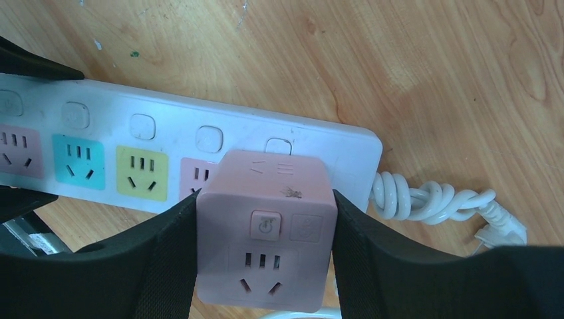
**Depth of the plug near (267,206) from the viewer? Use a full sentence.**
The z-distance from the camera to the plug near (267,206) is 118 mm.

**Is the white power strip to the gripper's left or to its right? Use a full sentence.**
To center on the white power strip, the arm must translate left.

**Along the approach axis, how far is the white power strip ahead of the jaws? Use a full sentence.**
Counting only the direction the gripper points, the white power strip is ahead of the jaw tips by 41 mm.

